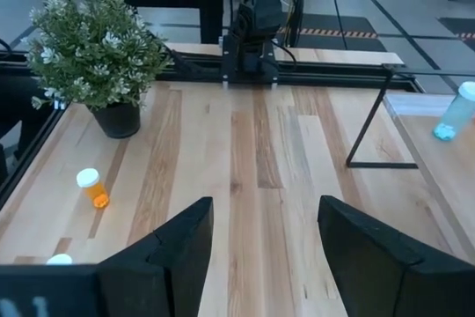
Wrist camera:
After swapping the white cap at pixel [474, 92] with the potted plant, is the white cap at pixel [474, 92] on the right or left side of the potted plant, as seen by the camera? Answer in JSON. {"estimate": "left"}
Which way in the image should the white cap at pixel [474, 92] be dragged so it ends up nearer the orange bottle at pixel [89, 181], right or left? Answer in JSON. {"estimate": "left"}
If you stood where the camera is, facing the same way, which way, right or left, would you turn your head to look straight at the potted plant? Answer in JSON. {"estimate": "left"}
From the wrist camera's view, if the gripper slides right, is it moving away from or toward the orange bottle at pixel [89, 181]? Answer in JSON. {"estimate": "away from"}
